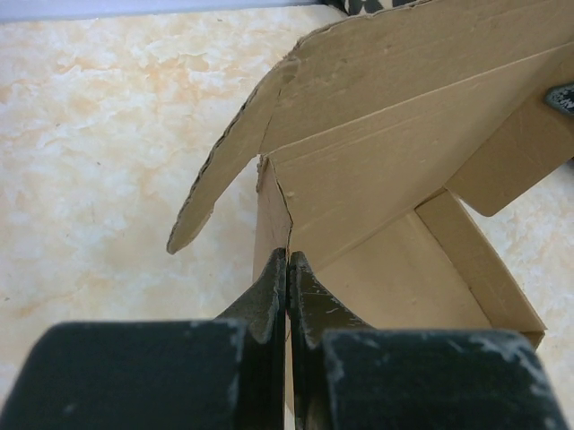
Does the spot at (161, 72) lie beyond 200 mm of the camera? yep
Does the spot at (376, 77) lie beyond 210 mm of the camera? nope
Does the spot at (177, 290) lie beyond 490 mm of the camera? nope
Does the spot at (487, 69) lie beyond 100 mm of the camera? yep
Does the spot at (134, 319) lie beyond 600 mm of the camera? nope
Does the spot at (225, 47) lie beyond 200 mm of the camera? yep
